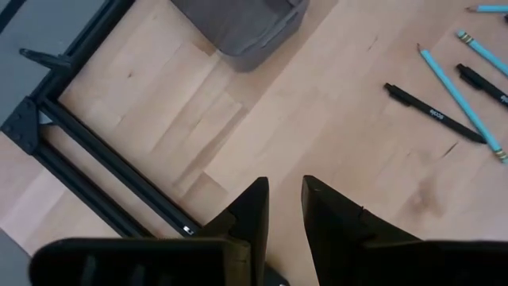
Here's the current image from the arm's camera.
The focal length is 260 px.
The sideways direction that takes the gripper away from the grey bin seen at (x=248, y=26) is right.
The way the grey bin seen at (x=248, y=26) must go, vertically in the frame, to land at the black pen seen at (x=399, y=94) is down.
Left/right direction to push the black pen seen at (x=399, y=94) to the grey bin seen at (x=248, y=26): left.
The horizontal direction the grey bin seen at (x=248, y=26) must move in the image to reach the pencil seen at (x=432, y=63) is right.
